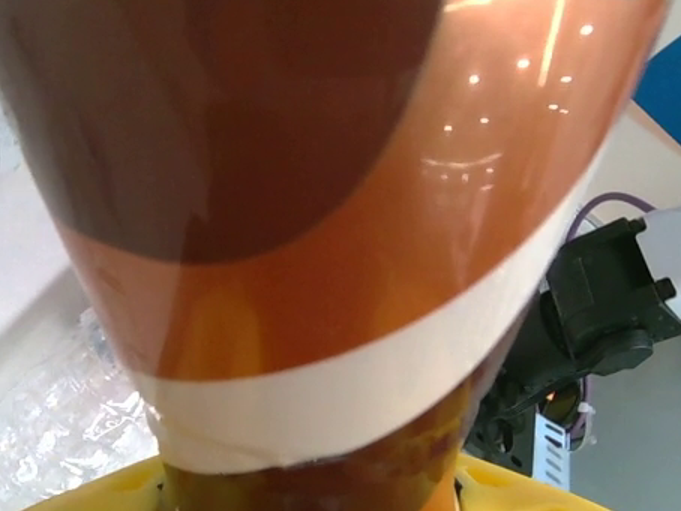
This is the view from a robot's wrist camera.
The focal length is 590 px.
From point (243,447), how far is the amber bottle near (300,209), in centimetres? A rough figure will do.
~2 centimetres
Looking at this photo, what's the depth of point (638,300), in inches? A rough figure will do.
The depth is 15 inches.
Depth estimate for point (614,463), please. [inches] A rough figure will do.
Maybe 21 inches.
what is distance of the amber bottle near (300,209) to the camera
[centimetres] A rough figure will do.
It's 4 centimetres away.
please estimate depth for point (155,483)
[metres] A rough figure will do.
Estimated at 0.08 metres.
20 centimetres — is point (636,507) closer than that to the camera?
no
